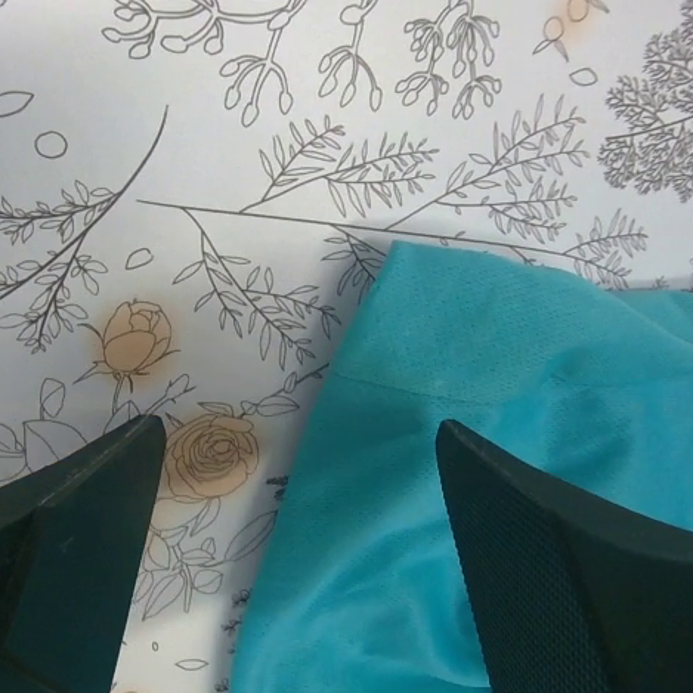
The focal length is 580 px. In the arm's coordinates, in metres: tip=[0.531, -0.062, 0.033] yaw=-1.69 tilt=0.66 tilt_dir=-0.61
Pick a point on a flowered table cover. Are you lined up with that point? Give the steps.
Flowered table cover: at (120, 210)
Going straight down, the gripper lands at: (277, 409)
Error right in the image ≈ -0.038 m
Error up in the image ≈ 0.055 m
Image right, in the arm's axes = (cos(yaw), sin(yaw)) = (cos(-1.69), sin(-1.69)) = (-0.119, -0.993)
Image up, in the arm's axes = (-sin(yaw), cos(yaw)) = (0.993, -0.119)
Move = error right × image right + error up × image up = -0.038 × (-0.119, -0.993) + 0.055 × (0.993, -0.119) = (0.059, 0.031) m
New position = tip + move = (0.531, -0.062) + (0.059, 0.031) = (0.590, -0.031) m
Distance to move = √(0.059² + 0.031²) = 0.067 m
Lined up (within 0.02 m)? 0.067 ≥ 0.02, so no
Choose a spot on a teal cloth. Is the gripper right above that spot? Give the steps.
Teal cloth: at (639, 395)
Going straight down, the gripper lands at: (277, 409)
Error right in the image ≈ 0.109 m
Error up in the image ≈ -0.002 m
Image right, in the arm's axes = (cos(yaw), sin(yaw)) = (cos(-1.69), sin(-1.69)) = (-0.119, -0.993)
Image up, in the arm's axes = (-sin(yaw), cos(yaw)) = (0.993, -0.119)
Move = error right × image right + error up × image up = 0.109 × (-0.119, -0.993) + (-0.002) × (0.993, -0.119) = (-0.015, -0.108) m
New position = tip + move = (0.531, -0.062) + (-0.015, -0.108) = (0.516, -0.170) m
Distance to move = √((-0.015)² + (-0.108)²) = 0.109 m
Lined up (within 0.02 m)? 0.109 ≥ 0.02, so no
